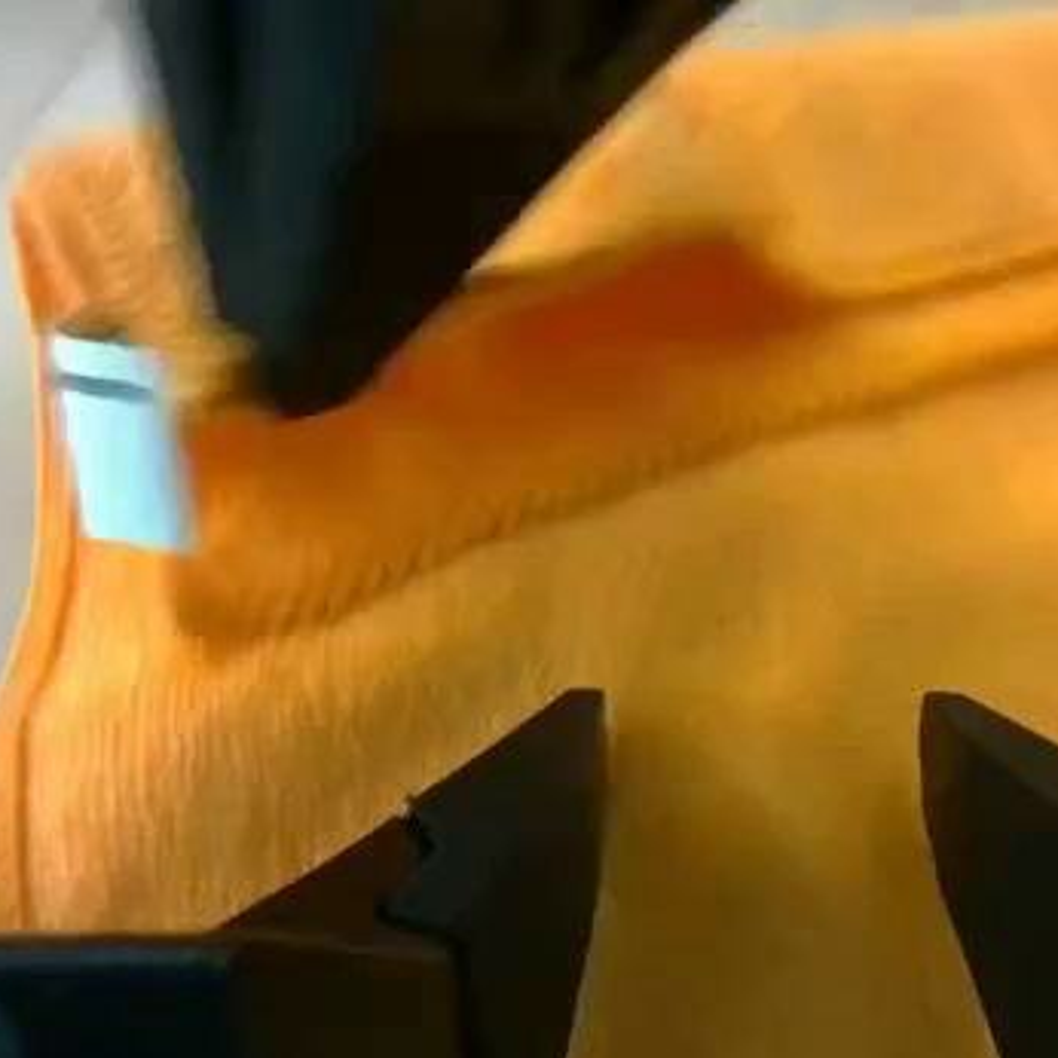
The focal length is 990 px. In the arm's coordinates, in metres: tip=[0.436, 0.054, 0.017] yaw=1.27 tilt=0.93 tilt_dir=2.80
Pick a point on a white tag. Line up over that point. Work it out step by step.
White tag: pixel (120, 429)
Going straight down, the gripper lands at: (766, 733)
Error right in the picture ≈ -0.061 m
Error up in the picture ≈ 0.015 m
Picture right, in the arm's axes = (cos(yaw), sin(yaw)) = (cos(1.27), sin(1.27)) = (0.296, 0.955)
Picture up, in the arm's axes = (-sin(yaw), cos(yaw)) = (-0.955, 0.296)
Move = error right × picture right + error up × picture up = -0.061 × (0.296, 0.955) + 0.015 × (-0.955, 0.296) = (-0.032, -0.054) m
New position = tip + move = (0.436, 0.054) + (-0.032, -0.054) = (0.404, 0.000) m
Length of the move = √((-0.032)² + (-0.054)²) = 0.063 m
Lined up already (within 0.02 m)? 0.063 ≥ 0.02, so no
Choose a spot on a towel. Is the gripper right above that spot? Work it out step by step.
Towel: pixel (949, 383)
Going straight down, the gripper lands at: (766, 733)
Error right in the picture ≈ 0.027 m
Error up in the picture ≈ 0.048 m
Picture right, in the arm's axes = (cos(yaw), sin(yaw)) = (cos(1.27), sin(1.27)) = (0.296, 0.955)
Picture up, in the arm's axes = (-sin(yaw), cos(yaw)) = (-0.955, 0.296)
Move = error right × picture right + error up × picture up = 0.027 × (0.296, 0.955) + 0.048 × (-0.955, 0.296) = (-0.038, 0.040) m
New position = tip + move = (0.436, 0.054) + (-0.038, 0.040) = (0.398, 0.094) m
Length of the move = √((-0.038)² + 0.040²) = 0.055 m
Lined up (within 0.02 m)? 0.055 ≥ 0.02, so no
